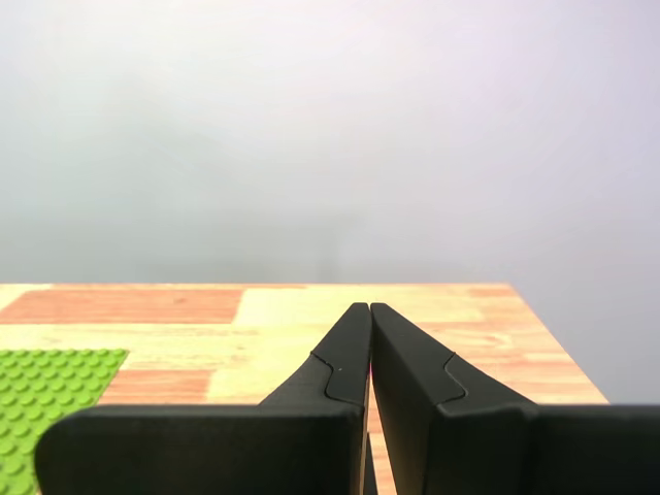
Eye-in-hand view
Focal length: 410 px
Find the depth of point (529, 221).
42.1 inches
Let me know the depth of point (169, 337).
17.5 inches
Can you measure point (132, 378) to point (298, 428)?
16.3 inches
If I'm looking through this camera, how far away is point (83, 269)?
43.9 inches
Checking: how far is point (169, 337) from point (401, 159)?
28.6 inches
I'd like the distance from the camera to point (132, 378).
15.1 inches
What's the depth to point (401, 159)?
39.4 inches
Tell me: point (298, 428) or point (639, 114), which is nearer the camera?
point (298, 428)
